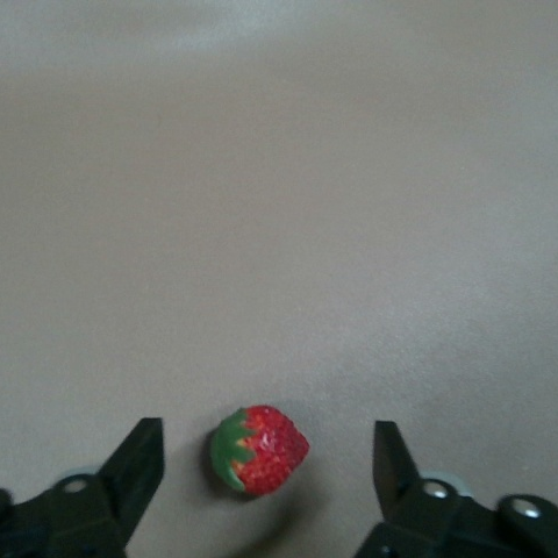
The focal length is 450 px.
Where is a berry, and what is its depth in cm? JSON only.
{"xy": [259, 449], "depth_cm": 16.2}
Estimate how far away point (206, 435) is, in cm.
18.2
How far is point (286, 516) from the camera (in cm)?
17.6
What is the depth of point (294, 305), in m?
0.211
